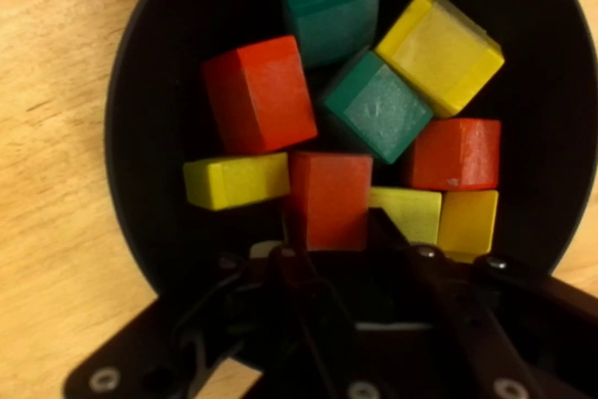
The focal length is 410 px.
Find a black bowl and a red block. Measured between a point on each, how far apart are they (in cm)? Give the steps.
Black bowl: pixel (147, 139), depth ≈ 15.0 cm
Red block: pixel (335, 201), depth ≈ 15.5 cm
Gap in the image plane ≈ 7.4 cm
Depth gap = 15.5 − 15.0 = 0.5 cm
Distance = √(gap in the image plane² + depth gap²) = √(7.4² + 0.5²) = 7.4 cm
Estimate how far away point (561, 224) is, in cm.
15.5
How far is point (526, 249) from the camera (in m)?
0.163
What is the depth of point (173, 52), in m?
0.152
